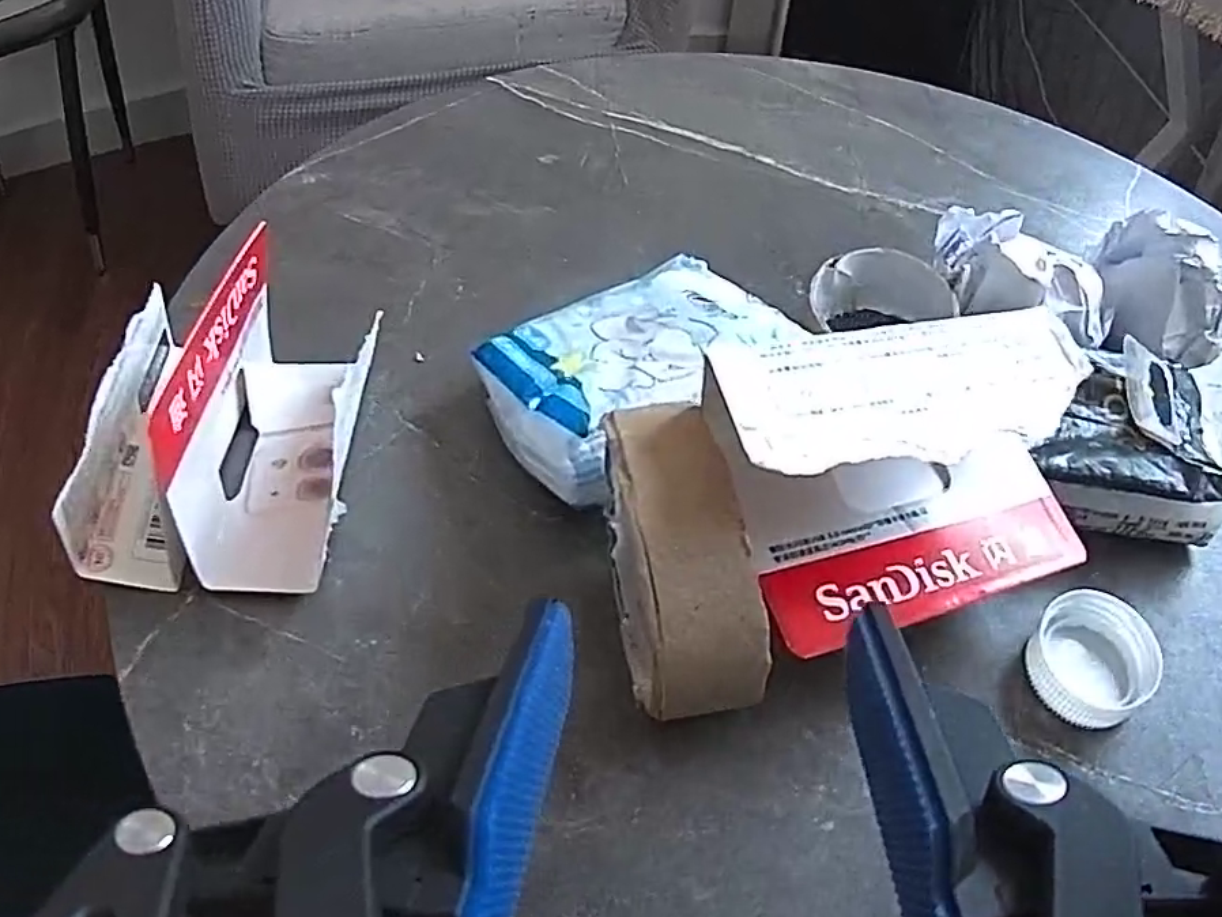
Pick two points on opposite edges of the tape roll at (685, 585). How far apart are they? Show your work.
True size: about 5.6 cm
Edges: (655, 406), (709, 713)
Apparent size = sqrt((709 - 655)^2 + (713 - 406)^2) = 312 px
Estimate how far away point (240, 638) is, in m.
0.145
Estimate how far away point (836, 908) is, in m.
0.124
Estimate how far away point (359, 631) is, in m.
0.152
